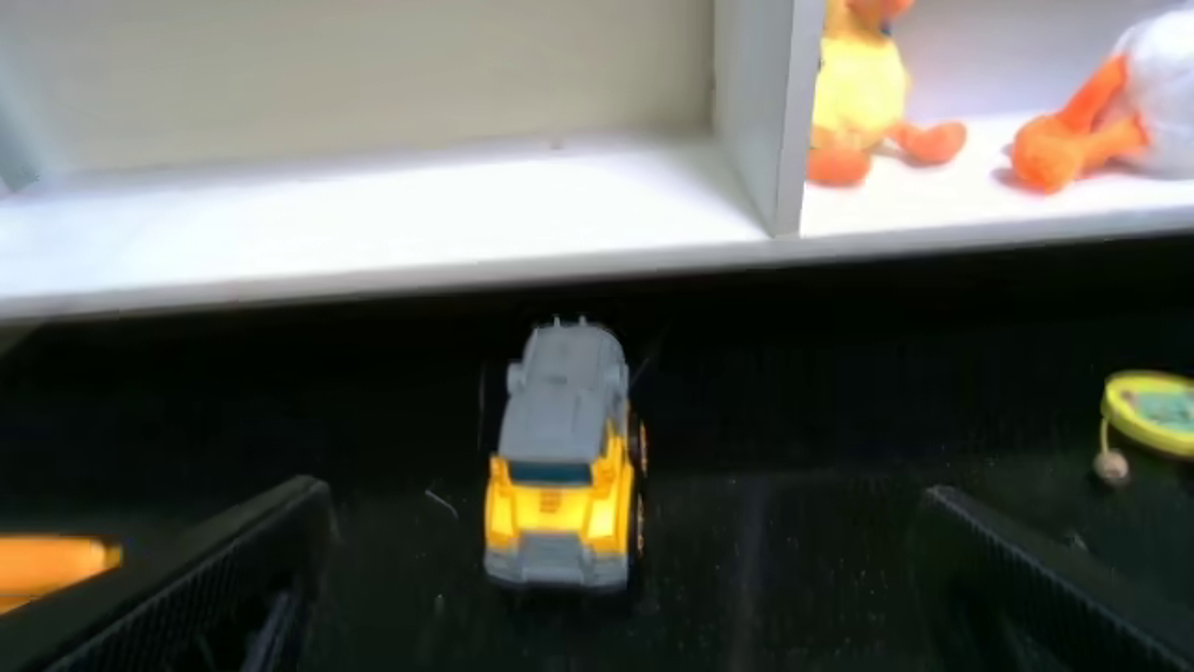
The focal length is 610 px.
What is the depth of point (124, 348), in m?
0.44
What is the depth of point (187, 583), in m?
0.07
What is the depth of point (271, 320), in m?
0.45
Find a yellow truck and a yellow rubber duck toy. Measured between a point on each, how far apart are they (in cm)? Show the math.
Yellow truck: at (569, 460), depth: about 21.9 cm
Yellow rubber duck toy: at (864, 81), depth: about 32.8 cm
Offset across the image: about 24.3 cm
Depth offset = 32.8 - 21.9 = 10.9 cm
Distance = sqrt(offset across the image^2 + depth offset^2) = sqrt(24.3^2 + 10.9^2) = 26.6 cm
